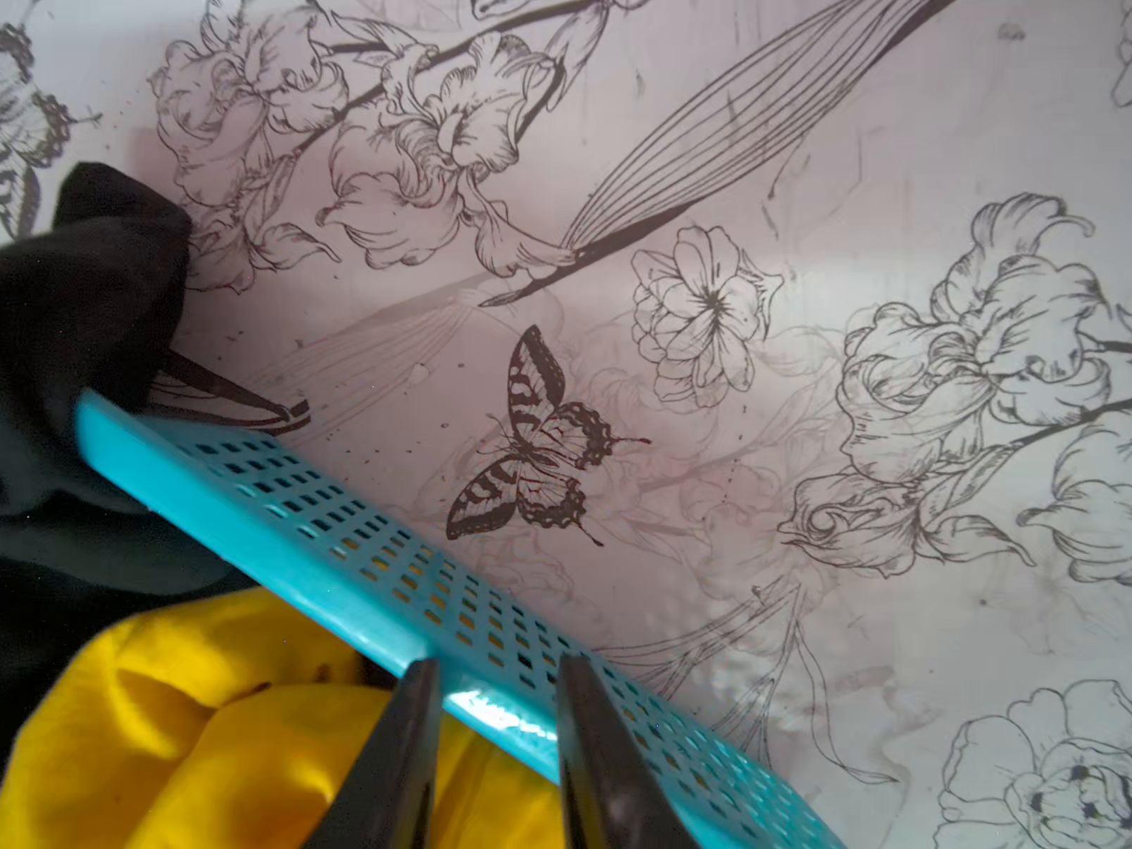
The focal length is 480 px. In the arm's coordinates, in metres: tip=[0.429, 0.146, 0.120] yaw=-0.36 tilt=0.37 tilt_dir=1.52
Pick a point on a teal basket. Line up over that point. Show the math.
Teal basket: pixel (321, 576)
Where the gripper would land: (499, 688)
Error right in the picture: about -0.036 m
Error up in the picture: about 0.021 m
Picture right, in the arm's axes = (cos(yaw), sin(yaw)) = (cos(-0.36), sin(-0.36)) = (0.936, -0.352)
Picture up, in the arm's axes = (-sin(yaw), cos(yaw)) = (0.352, 0.936)
Move = error right * picture right + error up * picture up = -0.036 * (0.936, -0.352) + 0.021 * (0.352, 0.936) = (-0.026, 0.032) m
Target = tip + move = (0.429, 0.146) + (-0.026, 0.032) = (0.403, 0.178) m
Length of the move = sqrt((-0.026)^2 + 0.032^2) = 0.041 m
Already lined up (within 0.02 m)? 0.041 >= 0.02, so no
